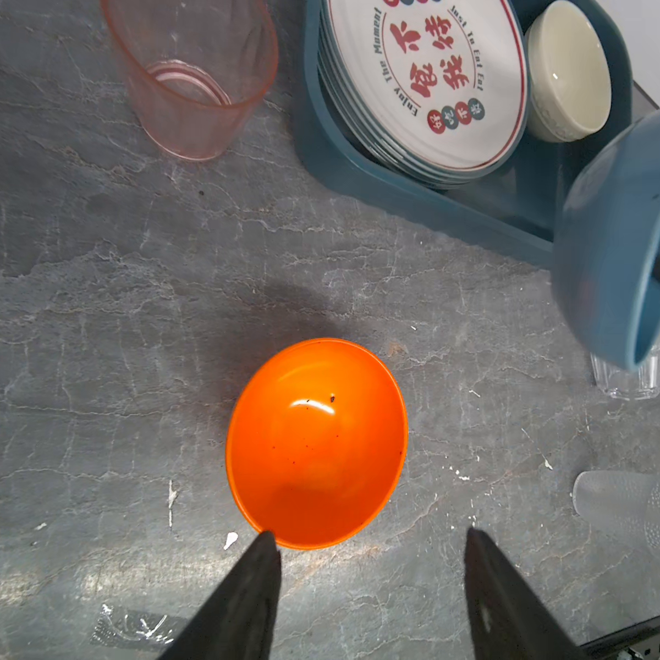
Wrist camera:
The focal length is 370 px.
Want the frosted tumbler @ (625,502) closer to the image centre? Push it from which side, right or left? right
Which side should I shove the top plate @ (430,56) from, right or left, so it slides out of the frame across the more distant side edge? right
